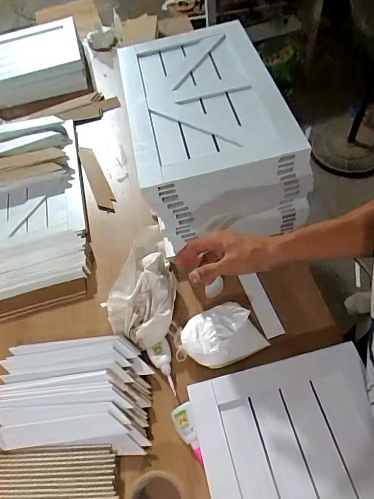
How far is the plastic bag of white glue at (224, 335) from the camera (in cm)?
62.8
